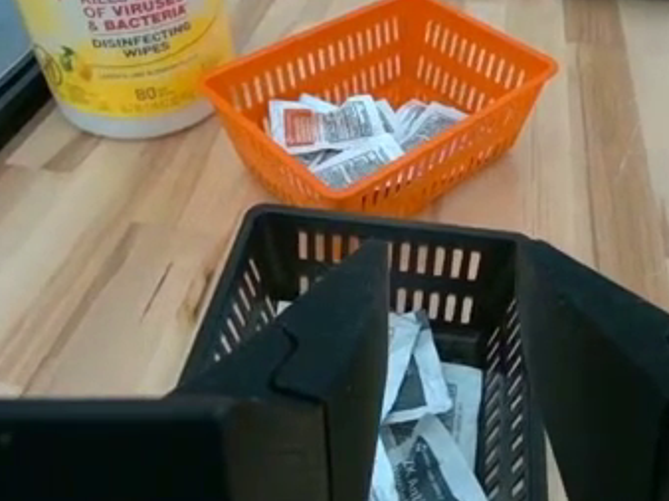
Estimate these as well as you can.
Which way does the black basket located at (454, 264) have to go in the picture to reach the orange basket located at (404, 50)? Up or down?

Up

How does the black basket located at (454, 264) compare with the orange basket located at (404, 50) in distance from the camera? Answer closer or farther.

Closer

